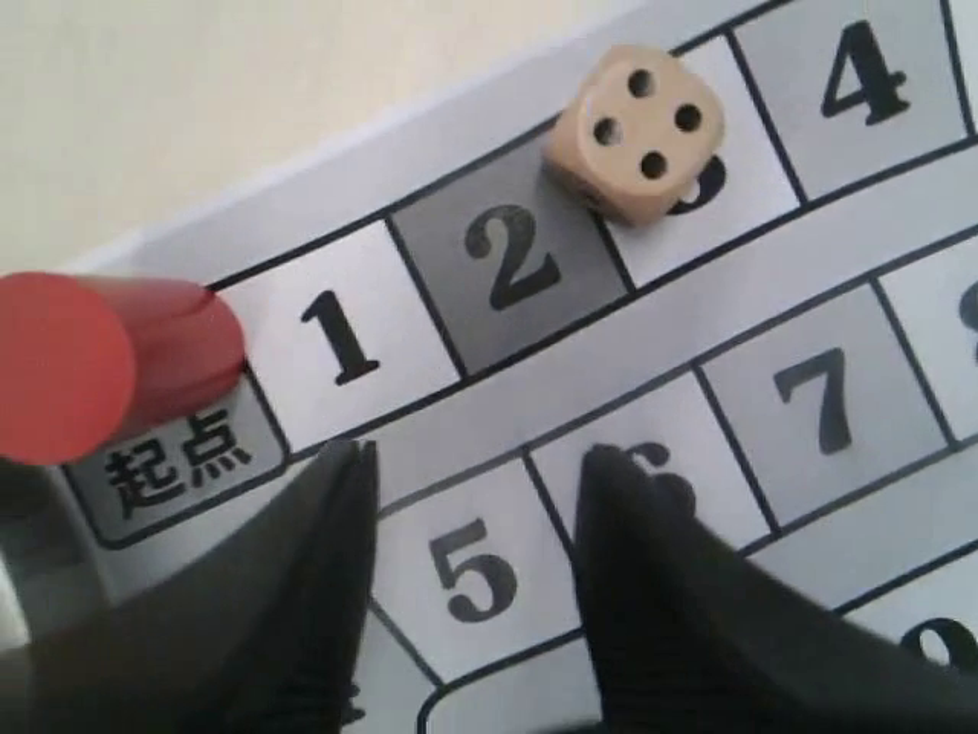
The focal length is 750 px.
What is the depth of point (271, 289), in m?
0.182
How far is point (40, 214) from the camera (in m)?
0.183
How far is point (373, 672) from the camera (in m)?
0.185
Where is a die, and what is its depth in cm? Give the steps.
Position in the image: (637, 132)
Edges: (578, 92), (697, 178)
Size in the image = √((697 - 578)² + (178 - 92)²) = 147 px
Physical size ≈ 2.9 cm
Distance = focal length × physical size / size in the image = 750 × 2.9 / 147 = 14.8 cm
